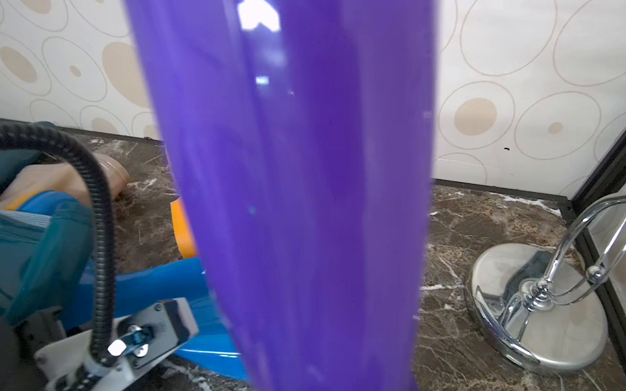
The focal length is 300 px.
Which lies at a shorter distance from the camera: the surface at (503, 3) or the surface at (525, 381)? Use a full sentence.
Between the surface at (503, 3) and the surface at (525, 381), the one that comes first in depth is the surface at (525, 381).
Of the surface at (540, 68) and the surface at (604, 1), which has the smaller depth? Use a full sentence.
Between the surface at (540, 68) and the surface at (604, 1), the lens is nearest to the surface at (604, 1).
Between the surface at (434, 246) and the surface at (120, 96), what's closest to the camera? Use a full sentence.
In this photo, of the surface at (434, 246) and the surface at (120, 96), the one closer to the camera is the surface at (434, 246).
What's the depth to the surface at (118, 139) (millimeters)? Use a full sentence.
From the viewpoint of this photo, the surface at (118, 139) is 597 mm away.
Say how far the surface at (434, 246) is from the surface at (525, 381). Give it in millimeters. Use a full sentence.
The straight-line distance between the surface at (434, 246) and the surface at (525, 381) is 167 mm.
